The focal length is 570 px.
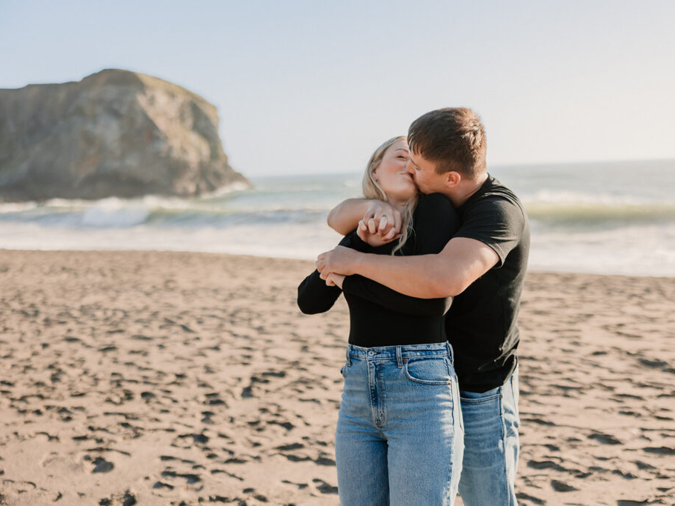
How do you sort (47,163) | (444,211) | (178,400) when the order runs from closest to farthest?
(444,211) < (178,400) < (47,163)

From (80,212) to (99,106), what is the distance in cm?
2184

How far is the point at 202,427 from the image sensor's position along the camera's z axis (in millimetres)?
4260

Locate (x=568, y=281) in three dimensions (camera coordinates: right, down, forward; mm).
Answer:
(4104, 500, 10029)

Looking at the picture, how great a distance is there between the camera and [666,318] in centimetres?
716

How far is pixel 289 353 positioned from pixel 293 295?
3188 mm

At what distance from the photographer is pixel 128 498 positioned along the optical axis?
328cm

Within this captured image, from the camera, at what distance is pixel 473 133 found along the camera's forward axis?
1606 mm

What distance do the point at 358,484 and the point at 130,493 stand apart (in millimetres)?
2237

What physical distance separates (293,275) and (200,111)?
41.1 metres

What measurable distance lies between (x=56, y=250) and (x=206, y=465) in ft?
48.1

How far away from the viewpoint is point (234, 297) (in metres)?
9.09

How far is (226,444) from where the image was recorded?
3.99 metres

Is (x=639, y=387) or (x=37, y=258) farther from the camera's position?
(x=37, y=258)

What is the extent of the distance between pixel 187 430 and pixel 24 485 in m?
1.10

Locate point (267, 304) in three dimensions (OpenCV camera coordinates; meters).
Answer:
(-1.04, 0.77, 8.49)

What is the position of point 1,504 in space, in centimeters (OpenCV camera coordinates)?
(-184, 138, 318)

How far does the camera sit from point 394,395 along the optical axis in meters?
1.59

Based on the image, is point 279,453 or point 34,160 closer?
point 279,453

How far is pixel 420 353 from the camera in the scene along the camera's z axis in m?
1.61

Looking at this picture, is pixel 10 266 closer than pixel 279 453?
No

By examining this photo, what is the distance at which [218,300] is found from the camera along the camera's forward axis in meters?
8.87

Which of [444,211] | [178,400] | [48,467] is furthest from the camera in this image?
[178,400]
